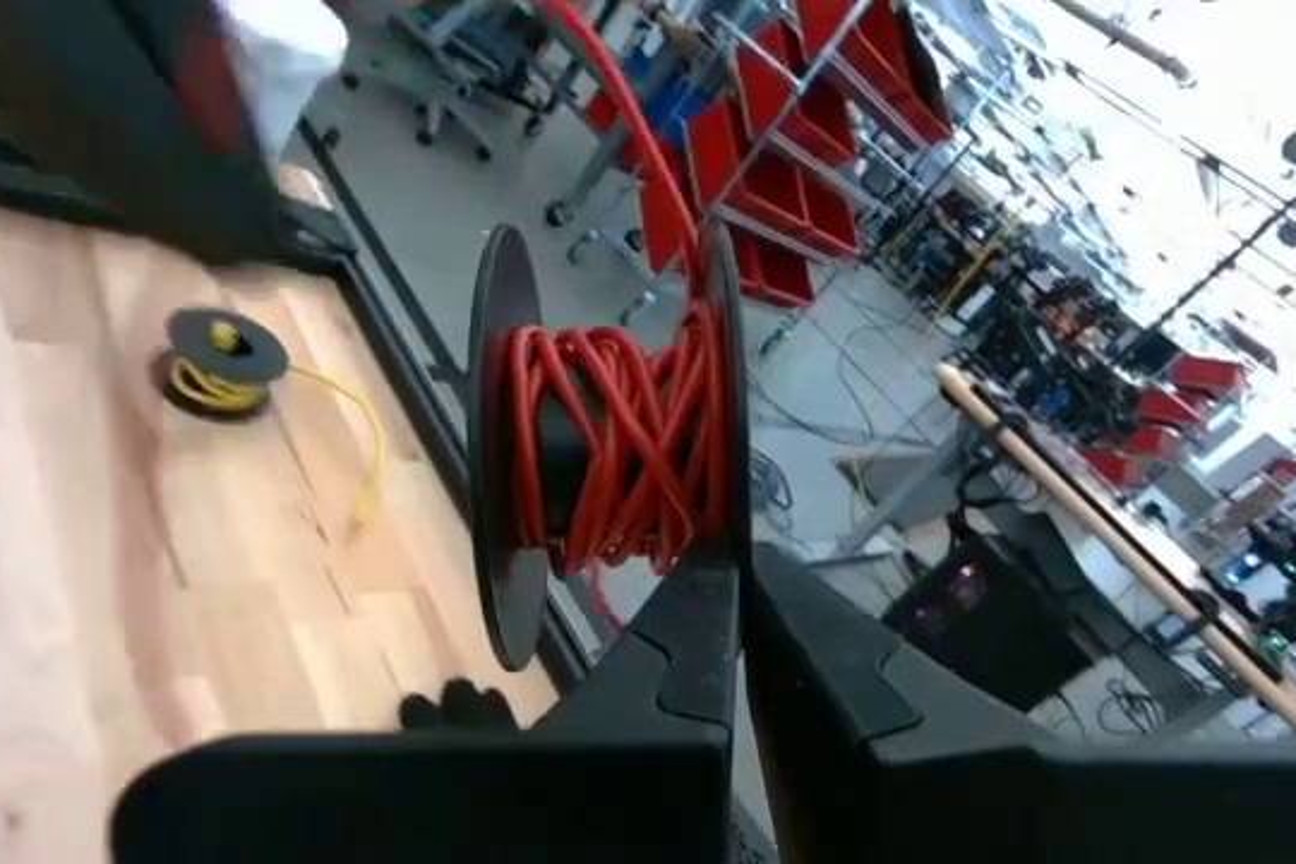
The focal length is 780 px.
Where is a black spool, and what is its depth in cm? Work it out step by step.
Pixel: (255, 363)
Edges: (192, 414), (242, 316)
Size in the image = √((242 − 192)² + (414 − 316)²) = 110 px
Physical size ≈ 6.7 cm
Depth = focal length × physical size / size in the image = 780 × 6.7 / 110 = 47.5 cm
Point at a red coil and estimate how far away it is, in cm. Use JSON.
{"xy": [658, 430], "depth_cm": 11.3}
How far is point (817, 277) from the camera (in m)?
3.72
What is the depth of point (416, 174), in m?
3.00
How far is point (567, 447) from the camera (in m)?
0.12
